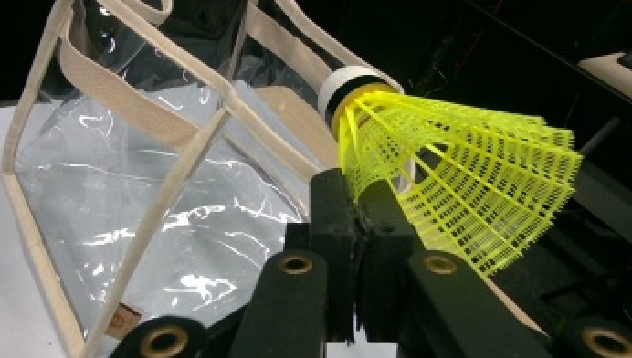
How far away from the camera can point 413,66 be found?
5.537 ft

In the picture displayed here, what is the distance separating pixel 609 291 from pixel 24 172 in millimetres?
1154

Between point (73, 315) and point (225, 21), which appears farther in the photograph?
point (225, 21)

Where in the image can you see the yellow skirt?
(464, 167)

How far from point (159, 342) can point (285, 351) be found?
2.0cm

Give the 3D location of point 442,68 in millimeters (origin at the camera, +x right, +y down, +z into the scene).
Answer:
(567, -494, 1777)

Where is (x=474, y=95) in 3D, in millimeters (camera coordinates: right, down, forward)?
(699, -368, 1760)

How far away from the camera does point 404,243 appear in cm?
7.7

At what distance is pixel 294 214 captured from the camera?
17.20 inches

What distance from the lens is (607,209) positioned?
1340mm

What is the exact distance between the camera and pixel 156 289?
0.329 m

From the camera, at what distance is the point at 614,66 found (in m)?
1.048

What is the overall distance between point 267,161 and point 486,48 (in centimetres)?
151.1

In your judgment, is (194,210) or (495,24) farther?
(495,24)

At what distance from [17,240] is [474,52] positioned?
69.98 inches

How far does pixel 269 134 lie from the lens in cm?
20.3

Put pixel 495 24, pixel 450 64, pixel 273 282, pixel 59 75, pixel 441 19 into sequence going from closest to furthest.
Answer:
pixel 273 282
pixel 59 75
pixel 495 24
pixel 441 19
pixel 450 64

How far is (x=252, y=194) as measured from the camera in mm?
439

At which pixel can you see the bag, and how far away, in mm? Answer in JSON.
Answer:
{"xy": [145, 170], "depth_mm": 408}
